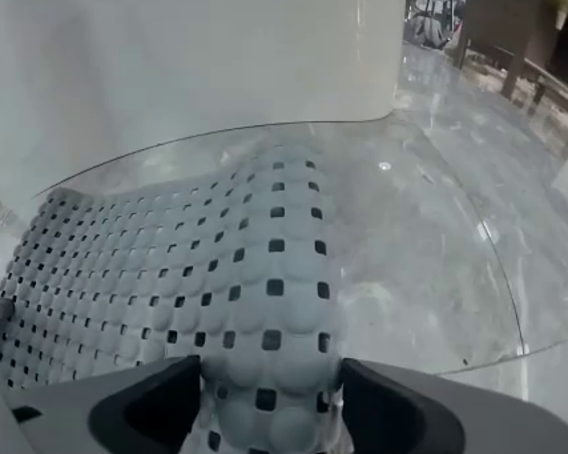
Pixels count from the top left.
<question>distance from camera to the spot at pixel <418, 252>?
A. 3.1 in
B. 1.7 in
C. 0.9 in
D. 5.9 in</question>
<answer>D.</answer>
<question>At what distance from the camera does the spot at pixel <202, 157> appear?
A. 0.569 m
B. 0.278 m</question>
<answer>B.</answer>
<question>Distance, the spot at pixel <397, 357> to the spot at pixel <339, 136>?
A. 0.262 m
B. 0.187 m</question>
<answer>A.</answer>
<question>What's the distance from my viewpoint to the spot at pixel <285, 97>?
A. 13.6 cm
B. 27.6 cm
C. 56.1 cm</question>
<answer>B.</answer>
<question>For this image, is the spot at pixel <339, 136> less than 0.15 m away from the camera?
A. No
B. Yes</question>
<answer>A.</answer>
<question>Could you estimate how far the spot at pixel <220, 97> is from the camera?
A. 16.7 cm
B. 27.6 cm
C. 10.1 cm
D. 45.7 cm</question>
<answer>B.</answer>
